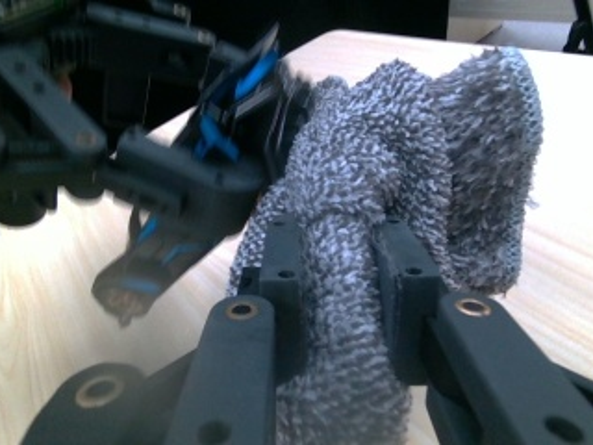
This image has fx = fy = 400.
Input: How distant is the point at column 26, row 392 from the point at column 282, row 264? Report lengths in meters. Round it. Digits only.
Output: 0.27
Input: Guess how far the grey cloth at column 425, row 156 is from the lens. Report lengths in meters. Round it. Digits only.
Output: 0.09
Input: Kindly provide the distance between the point at column 227, row 62 and the grey cloth at column 425, row 156. Report lengths in meters. Round it. Digits only.
Output: 0.10
Input: What distance is the point at column 412, row 195 from the camera at? Report lengths in meters. Round it. Digits only.
Output: 0.10
Input: Say which is more distant from the camera: the point at column 47, row 247 or the point at column 26, row 392.
Output: point at column 47, row 247
